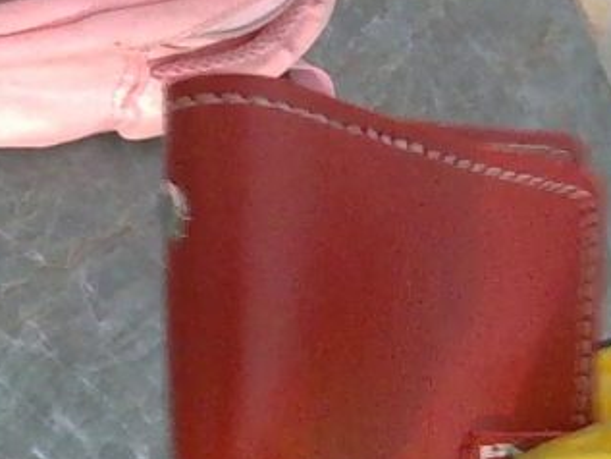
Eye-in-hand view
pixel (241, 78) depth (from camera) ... 8.4 cm.
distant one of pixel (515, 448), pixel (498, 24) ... Pixel (498, 24).
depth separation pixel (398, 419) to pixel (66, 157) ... 16.7 cm.
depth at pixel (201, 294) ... 8.2 cm.
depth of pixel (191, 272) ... 8.3 cm.
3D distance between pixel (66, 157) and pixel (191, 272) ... 20.0 cm.
